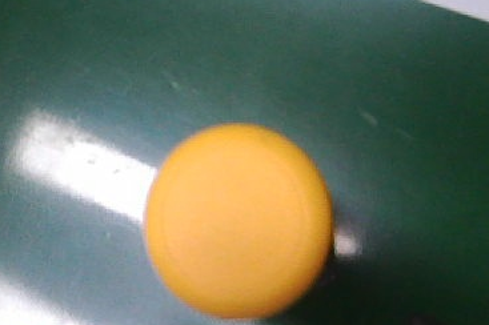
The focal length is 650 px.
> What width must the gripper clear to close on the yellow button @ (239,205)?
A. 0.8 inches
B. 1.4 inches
B.
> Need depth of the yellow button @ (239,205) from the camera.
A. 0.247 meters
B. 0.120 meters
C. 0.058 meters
B.
